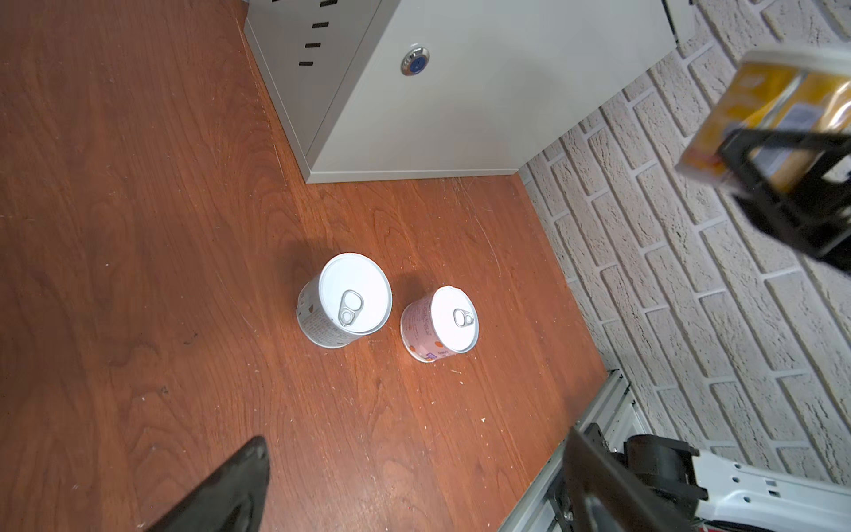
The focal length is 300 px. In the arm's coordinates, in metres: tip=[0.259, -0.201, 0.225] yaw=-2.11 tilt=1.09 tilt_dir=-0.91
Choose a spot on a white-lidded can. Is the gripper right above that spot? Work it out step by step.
White-lidded can: at (344, 305)
Where the gripper would land: (265, 453)
Error right in the image ≈ 0.029 m
Error up in the image ≈ 0.109 m
Image right, in the arm's axes = (cos(yaw), sin(yaw)) = (cos(-2.11), sin(-2.11)) = (-0.513, -0.858)
Image up, in the arm's axes = (-sin(yaw), cos(yaw)) = (0.858, -0.513)
Move = error right · image right + error up · image up = 0.029 · (-0.513, -0.858) + 0.109 · (0.858, -0.513) = (0.079, -0.081) m
Goal = tip + move = (0.259, -0.201) + (0.079, -0.081) = (0.338, -0.282) m
Distance to move = √(0.079² + (-0.081)²) = 0.113 m
Lined up (within 0.02 m)? 0.113 ≥ 0.02, so no
